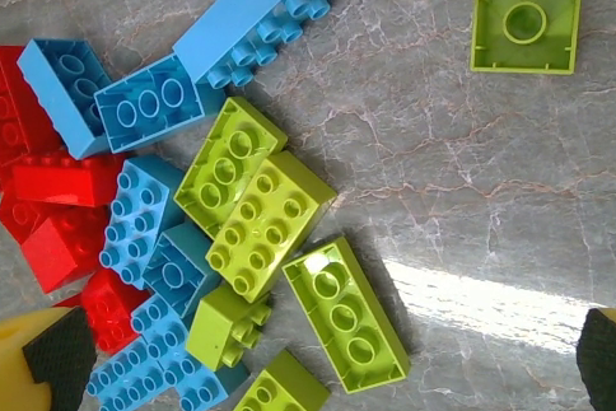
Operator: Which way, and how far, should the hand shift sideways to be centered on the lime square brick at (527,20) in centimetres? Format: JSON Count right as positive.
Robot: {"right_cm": 6.5}
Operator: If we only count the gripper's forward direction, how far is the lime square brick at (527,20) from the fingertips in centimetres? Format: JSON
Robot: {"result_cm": 10.0}
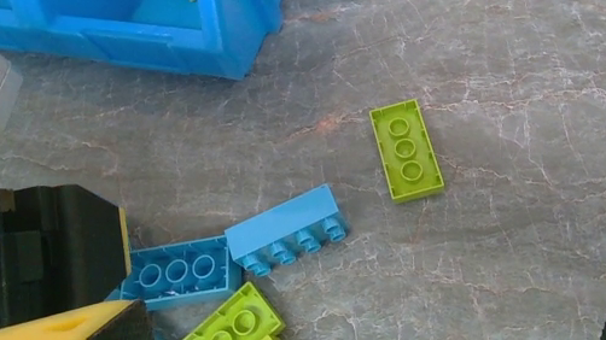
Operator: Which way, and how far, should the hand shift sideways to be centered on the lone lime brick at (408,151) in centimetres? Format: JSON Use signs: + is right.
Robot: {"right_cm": 2.1}
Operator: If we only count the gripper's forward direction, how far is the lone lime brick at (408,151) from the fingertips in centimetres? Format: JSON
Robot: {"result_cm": 19.6}
